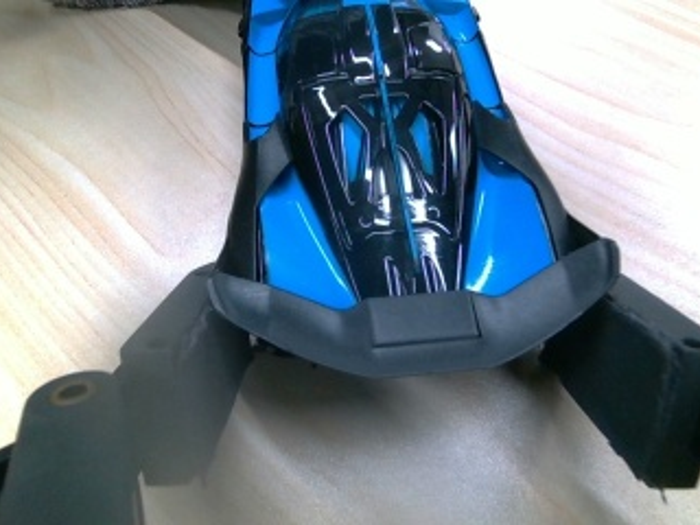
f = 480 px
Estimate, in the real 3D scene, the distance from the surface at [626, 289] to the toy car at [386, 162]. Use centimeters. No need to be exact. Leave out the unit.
5
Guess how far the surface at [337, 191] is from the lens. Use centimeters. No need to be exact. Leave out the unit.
8
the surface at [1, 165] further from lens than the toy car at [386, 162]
Yes.
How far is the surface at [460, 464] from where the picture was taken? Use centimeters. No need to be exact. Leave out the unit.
9
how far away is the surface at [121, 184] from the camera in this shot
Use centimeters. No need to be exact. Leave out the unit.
13
